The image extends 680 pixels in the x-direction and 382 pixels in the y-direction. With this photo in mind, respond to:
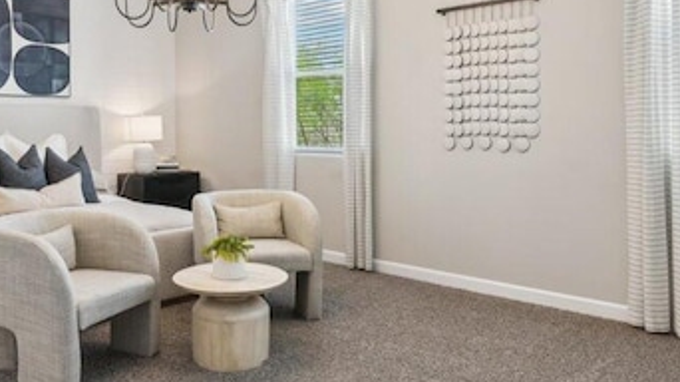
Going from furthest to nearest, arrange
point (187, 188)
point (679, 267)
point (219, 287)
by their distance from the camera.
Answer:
1. point (187, 188)
2. point (679, 267)
3. point (219, 287)

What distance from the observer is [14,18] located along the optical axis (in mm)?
5130

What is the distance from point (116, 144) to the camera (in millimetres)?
6041

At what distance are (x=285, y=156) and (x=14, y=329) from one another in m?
3.20

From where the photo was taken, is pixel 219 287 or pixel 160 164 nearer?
pixel 219 287

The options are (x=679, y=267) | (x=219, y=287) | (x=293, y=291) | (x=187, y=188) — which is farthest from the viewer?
(x=187, y=188)

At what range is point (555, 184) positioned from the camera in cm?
417

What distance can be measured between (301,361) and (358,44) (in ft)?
8.73

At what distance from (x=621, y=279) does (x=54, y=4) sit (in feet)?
16.1

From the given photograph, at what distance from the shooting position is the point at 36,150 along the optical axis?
4.68 m

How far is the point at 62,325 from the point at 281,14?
3660mm

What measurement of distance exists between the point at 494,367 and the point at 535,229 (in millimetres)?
1310

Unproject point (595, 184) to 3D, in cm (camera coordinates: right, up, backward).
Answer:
(148, 6, -401)

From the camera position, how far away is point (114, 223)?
125 inches

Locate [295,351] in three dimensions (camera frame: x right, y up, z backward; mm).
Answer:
(-238, -796, -3305)

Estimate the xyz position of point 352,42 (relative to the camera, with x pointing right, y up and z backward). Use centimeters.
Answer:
(9, 117, -498)

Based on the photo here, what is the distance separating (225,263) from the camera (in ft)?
10.3

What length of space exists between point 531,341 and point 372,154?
1922 millimetres

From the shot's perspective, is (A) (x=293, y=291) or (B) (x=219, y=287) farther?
(A) (x=293, y=291)

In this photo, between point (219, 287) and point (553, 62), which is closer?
point (219, 287)

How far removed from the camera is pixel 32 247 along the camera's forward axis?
2.53 meters

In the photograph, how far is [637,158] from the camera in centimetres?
372

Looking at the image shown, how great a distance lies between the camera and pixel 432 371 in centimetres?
313
